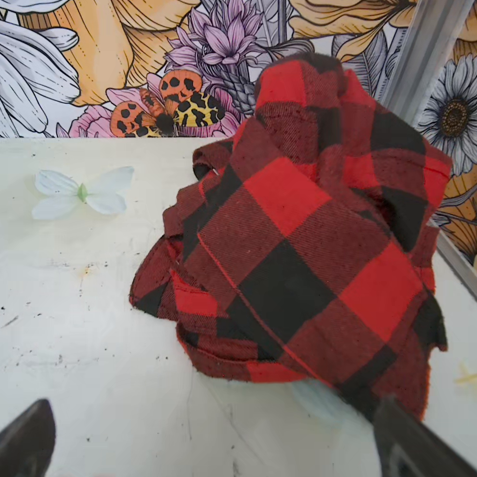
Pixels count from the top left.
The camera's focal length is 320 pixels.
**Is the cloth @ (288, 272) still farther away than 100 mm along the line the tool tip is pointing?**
no

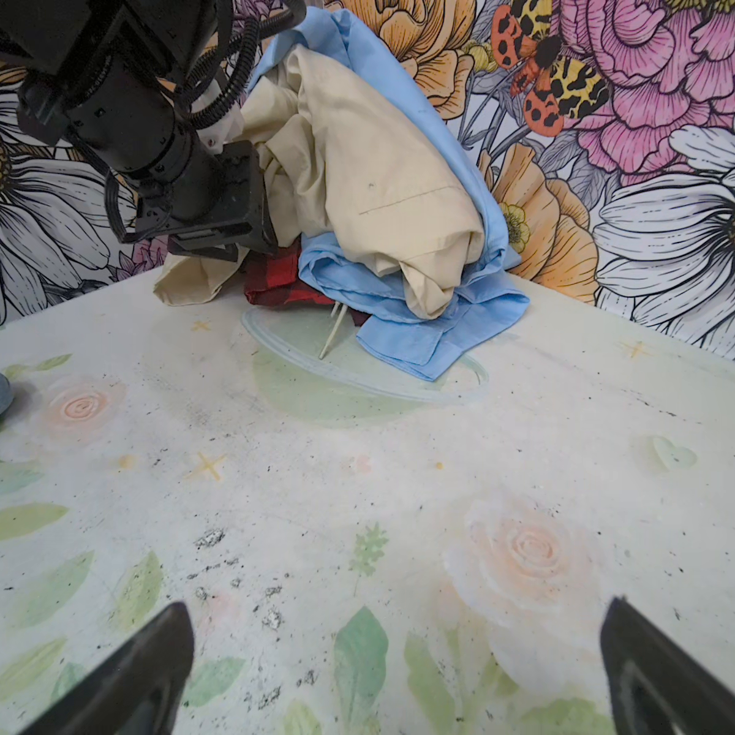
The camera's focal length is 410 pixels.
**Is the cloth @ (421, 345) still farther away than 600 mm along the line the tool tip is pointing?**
no

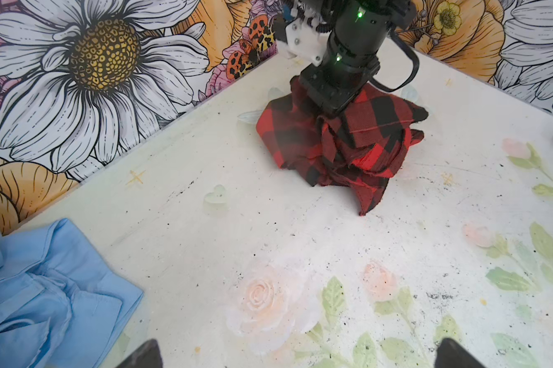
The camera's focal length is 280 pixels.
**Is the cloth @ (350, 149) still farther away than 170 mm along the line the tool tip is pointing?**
yes

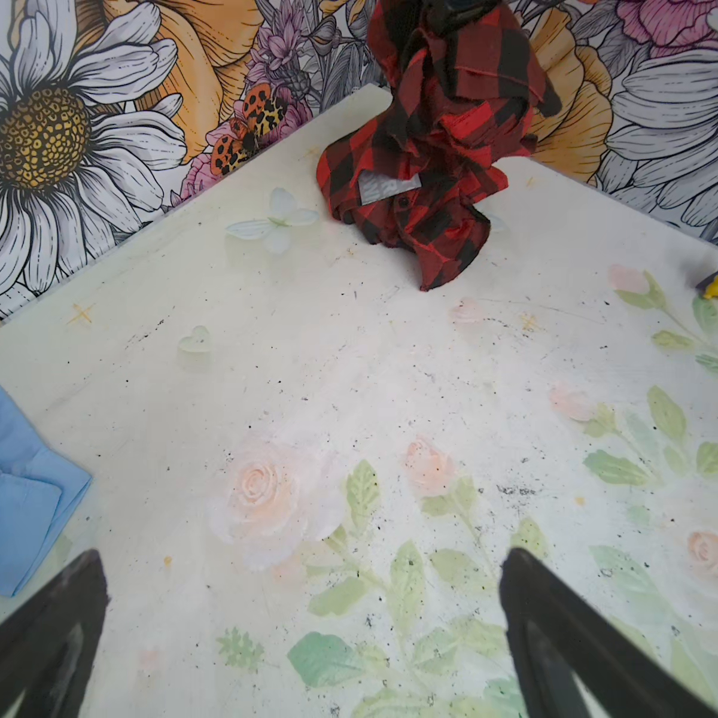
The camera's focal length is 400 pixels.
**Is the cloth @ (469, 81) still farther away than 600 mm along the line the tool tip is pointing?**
no

